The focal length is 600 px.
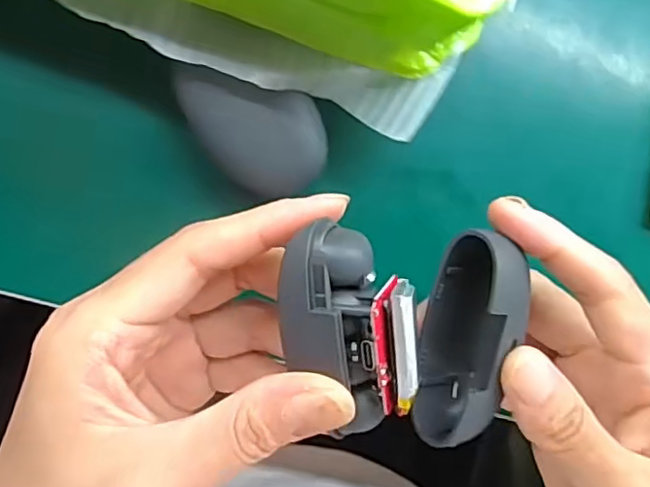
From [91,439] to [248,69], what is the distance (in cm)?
12.0

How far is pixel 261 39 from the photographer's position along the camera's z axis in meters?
0.20

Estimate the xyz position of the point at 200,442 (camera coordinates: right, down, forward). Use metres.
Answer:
(-0.033, 0.053, 0.170)

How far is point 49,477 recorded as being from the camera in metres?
0.18

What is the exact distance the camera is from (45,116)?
0.23m

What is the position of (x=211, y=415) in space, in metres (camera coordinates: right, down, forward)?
(-0.031, 0.047, 0.175)

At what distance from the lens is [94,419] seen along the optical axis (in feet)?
0.57

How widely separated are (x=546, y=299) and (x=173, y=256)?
0.13 metres

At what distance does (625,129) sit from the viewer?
258mm

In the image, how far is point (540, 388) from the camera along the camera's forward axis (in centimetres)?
18.5

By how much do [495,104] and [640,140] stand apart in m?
0.07

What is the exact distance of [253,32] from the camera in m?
0.20

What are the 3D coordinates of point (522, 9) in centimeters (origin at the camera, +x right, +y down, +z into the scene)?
(8.6, -10.3, 24.6)

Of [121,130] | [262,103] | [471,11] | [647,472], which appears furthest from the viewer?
[121,130]

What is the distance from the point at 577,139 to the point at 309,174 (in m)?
0.12

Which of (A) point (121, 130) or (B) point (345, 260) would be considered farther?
(A) point (121, 130)

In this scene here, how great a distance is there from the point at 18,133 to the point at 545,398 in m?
0.21

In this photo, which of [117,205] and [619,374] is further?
[117,205]

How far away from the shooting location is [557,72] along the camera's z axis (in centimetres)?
25.3

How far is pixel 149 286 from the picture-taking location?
0.18 metres

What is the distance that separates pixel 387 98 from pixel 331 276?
0.281 ft

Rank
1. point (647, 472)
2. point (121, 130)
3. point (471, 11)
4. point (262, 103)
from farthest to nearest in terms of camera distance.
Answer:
point (121, 130)
point (262, 103)
point (647, 472)
point (471, 11)

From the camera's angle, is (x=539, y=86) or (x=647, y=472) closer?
(x=647, y=472)
